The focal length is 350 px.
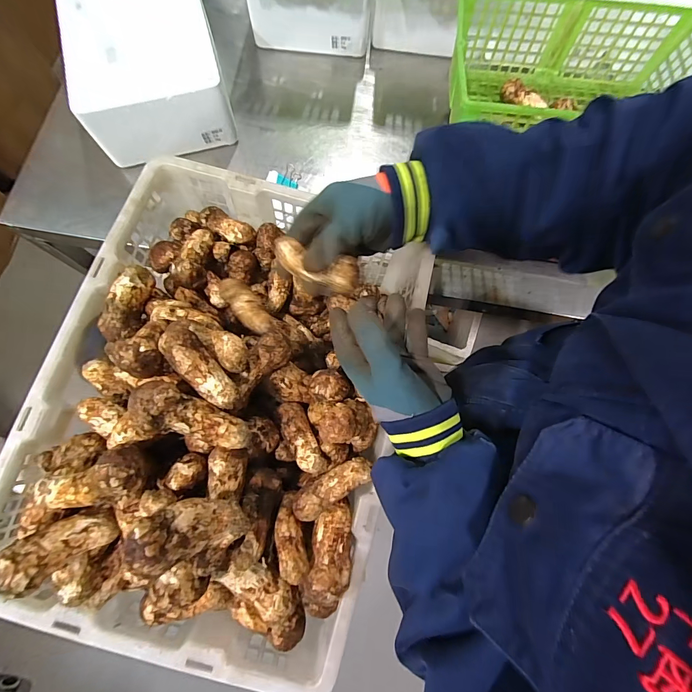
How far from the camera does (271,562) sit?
33.0 centimetres

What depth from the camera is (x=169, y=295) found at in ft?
1.394

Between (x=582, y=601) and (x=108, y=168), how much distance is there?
0.851 meters

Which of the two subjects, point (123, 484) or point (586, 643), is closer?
point (586, 643)

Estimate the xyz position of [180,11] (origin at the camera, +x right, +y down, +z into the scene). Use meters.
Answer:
(-0.310, -0.624, 0.645)

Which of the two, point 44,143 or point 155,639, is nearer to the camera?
point 155,639

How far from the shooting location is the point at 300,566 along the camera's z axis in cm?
29.0

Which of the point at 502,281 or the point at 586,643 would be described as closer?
the point at 586,643

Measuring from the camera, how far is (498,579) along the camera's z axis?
17.1cm

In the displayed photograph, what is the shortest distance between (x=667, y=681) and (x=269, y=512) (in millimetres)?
270

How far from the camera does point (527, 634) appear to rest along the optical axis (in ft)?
0.490

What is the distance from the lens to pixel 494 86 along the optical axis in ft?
1.865

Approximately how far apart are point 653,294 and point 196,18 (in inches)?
34.90

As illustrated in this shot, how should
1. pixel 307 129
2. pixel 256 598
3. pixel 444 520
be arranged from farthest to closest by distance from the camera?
pixel 307 129 > pixel 256 598 > pixel 444 520

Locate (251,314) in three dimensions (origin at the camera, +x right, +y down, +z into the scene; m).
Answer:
(-0.106, -0.035, 0.388)

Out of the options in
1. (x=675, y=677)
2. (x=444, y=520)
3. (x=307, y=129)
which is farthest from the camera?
(x=307, y=129)

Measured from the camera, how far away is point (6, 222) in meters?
0.600

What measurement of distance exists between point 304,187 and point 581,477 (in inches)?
23.85

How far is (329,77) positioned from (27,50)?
1435 mm

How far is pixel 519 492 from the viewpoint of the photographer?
181 millimetres

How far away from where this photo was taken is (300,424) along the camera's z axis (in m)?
0.343

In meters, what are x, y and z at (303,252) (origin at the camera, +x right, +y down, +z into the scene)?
(-0.040, -0.088, 0.323)

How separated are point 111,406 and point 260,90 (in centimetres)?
67.7
